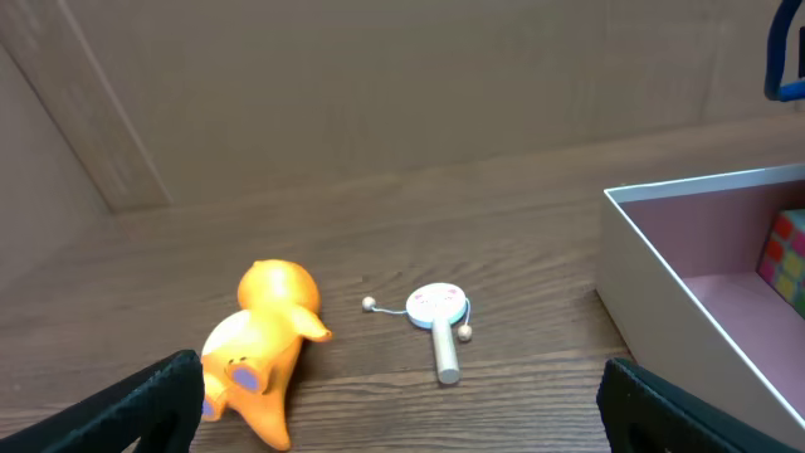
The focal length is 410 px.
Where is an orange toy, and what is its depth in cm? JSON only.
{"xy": [253, 345], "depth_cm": 24.7}
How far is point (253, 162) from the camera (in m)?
0.608
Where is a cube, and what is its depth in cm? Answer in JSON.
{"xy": [781, 266], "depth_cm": 29.0}
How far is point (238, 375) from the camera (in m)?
0.239
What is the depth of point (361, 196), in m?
0.556
